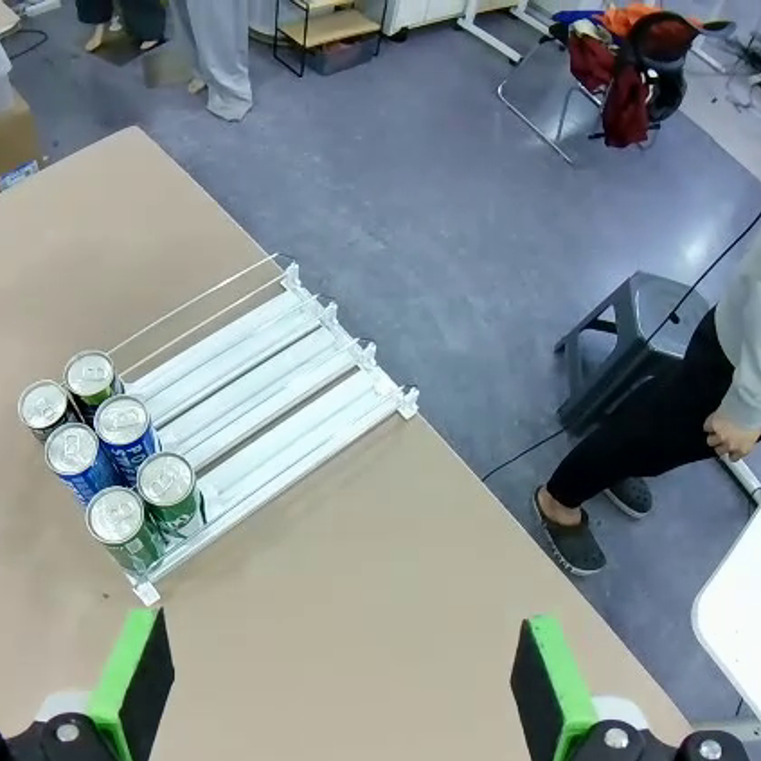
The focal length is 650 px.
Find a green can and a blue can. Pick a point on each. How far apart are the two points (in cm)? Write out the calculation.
Green can: at (166, 481), depth ≈ 55.5 cm
Blue can: at (123, 423), depth ≈ 57.2 cm
Offset across the image ≈ 6.9 cm
Depth offset = 57.2 - 55.5 = 1.7 cm
Straight-line distance = √(offset across the image² + depth offset²) = √(6.9² + 1.7²) = 7.1 cm
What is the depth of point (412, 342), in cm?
187.4
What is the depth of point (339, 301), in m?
1.903
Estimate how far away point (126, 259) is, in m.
0.818
